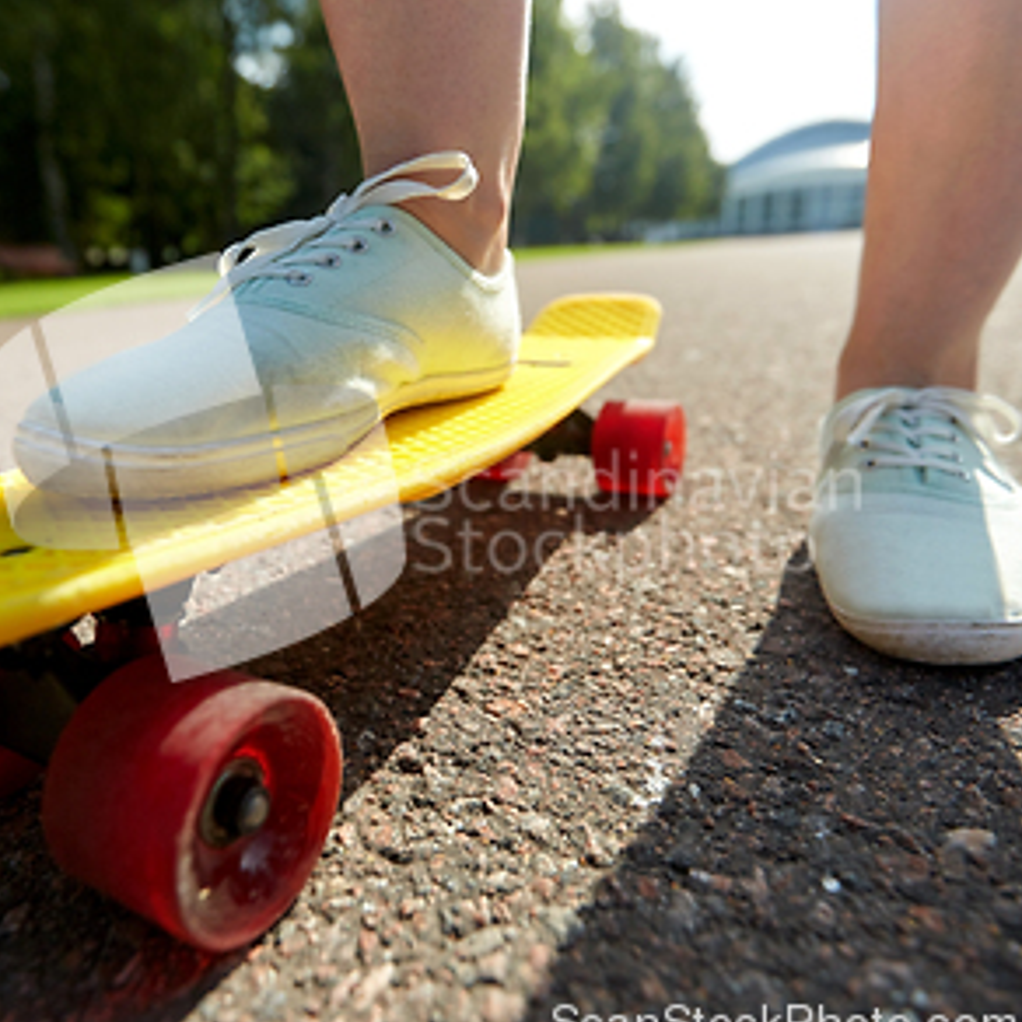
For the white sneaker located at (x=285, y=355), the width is 10.3 cm.
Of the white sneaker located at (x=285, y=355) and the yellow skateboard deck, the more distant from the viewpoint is the white sneaker.
